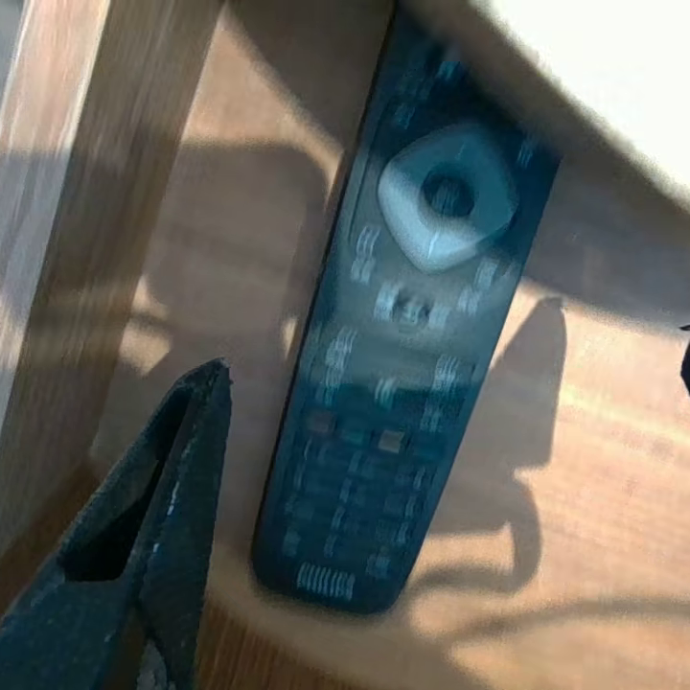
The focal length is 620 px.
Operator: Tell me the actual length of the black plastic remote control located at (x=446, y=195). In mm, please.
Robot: approx. 144 millimetres
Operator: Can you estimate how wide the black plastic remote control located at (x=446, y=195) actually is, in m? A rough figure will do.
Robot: approx. 0.05 metres
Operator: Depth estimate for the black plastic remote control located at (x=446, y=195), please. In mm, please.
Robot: approx. 148 millimetres
